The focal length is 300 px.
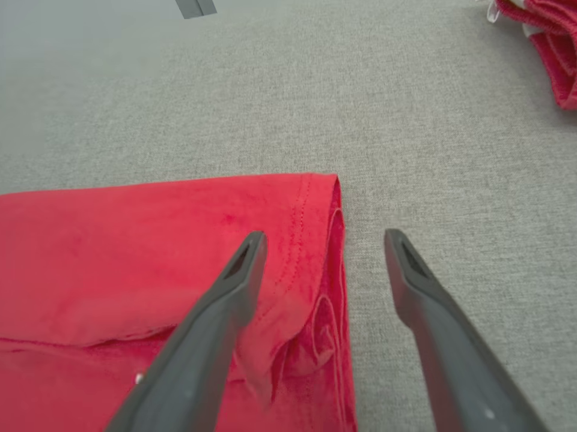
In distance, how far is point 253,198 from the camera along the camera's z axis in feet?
0.512

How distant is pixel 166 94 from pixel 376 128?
16.7cm

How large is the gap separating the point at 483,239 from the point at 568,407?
72 mm

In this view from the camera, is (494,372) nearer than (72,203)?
Yes

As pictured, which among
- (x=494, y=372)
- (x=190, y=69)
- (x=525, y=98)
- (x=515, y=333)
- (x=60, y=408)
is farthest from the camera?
(x=190, y=69)

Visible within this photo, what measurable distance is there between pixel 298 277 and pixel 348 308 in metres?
0.029

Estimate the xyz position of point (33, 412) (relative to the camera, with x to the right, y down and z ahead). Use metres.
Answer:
(-0.123, 0.095, 0.146)

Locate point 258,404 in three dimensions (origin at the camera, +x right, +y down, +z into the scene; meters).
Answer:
(-0.012, 0.077, 0.120)

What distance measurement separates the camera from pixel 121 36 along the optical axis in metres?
0.327

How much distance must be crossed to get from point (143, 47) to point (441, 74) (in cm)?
27.7

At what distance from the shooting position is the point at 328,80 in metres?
0.209

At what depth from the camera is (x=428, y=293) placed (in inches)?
3.04

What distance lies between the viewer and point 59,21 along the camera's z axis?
637 millimetres

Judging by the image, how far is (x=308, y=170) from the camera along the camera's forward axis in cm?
17.2

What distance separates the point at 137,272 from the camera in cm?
15.6

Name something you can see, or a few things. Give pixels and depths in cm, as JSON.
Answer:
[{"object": "red hem", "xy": [326, 239], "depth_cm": 13.0}]

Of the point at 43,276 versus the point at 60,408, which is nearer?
the point at 60,408

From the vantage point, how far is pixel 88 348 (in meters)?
0.146
